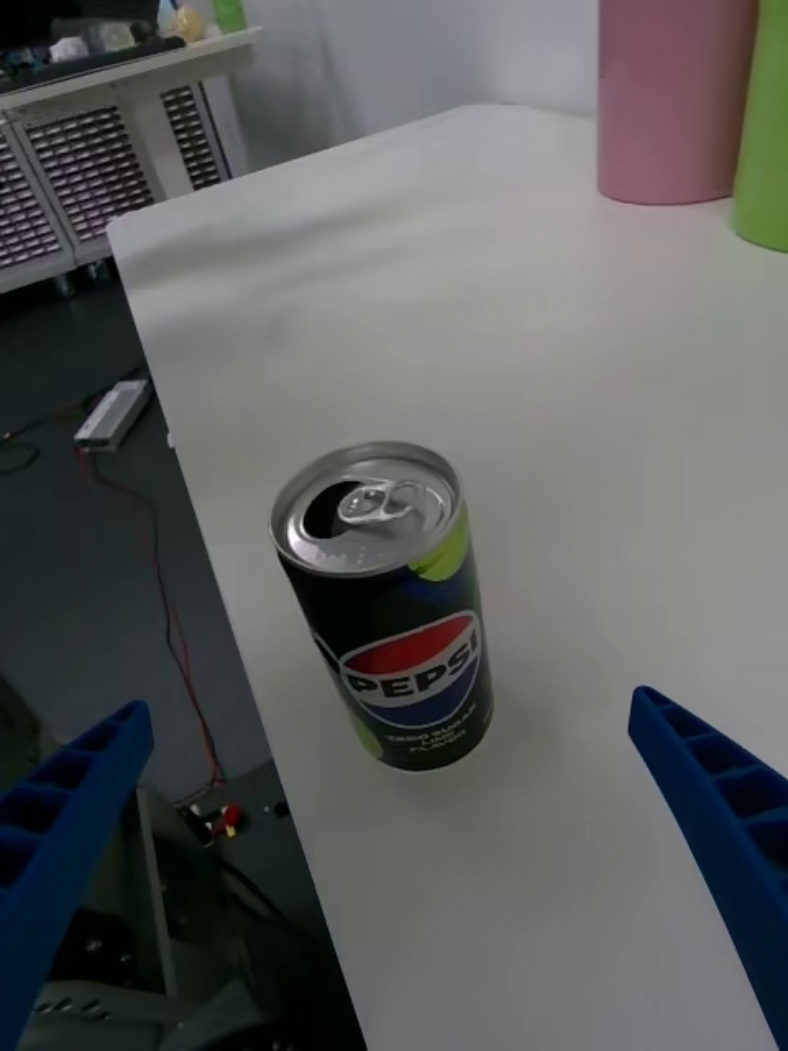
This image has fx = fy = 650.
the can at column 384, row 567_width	4.8 cm.
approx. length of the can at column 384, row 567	11.0 cm.
